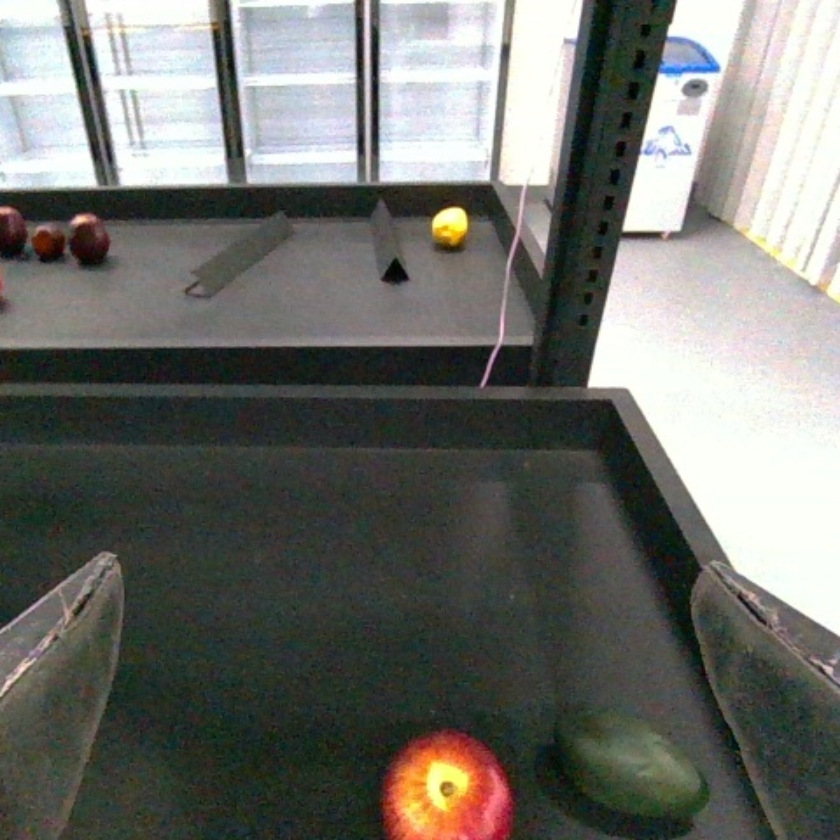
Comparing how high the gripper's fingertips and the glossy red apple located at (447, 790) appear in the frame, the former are higher.
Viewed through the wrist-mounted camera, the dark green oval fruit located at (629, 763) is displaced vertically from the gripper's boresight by 34 cm down.
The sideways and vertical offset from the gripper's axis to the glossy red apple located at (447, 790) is 5 cm to the right and 32 cm down.
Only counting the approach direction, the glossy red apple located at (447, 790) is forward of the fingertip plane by 17 cm.
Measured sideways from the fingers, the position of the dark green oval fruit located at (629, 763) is 17 cm to the right.
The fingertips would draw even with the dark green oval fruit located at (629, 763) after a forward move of 20 cm.
